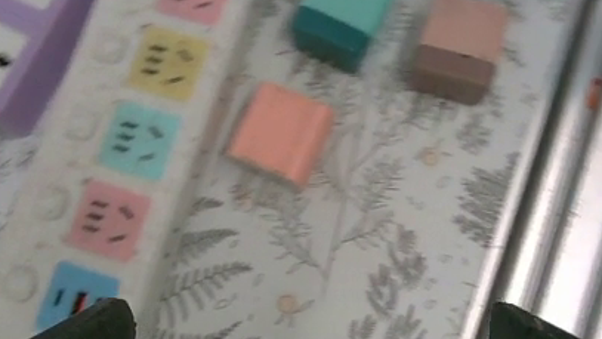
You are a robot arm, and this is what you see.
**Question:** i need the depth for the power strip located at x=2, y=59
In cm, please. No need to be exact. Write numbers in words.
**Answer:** Twenty-nine centimetres

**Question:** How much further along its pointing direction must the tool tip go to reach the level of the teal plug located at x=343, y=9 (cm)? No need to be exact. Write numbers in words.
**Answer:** Twenty centimetres

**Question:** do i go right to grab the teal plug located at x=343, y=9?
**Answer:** Yes

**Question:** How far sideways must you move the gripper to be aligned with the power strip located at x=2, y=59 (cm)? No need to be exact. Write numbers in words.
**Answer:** Sixteen centimetres to the left

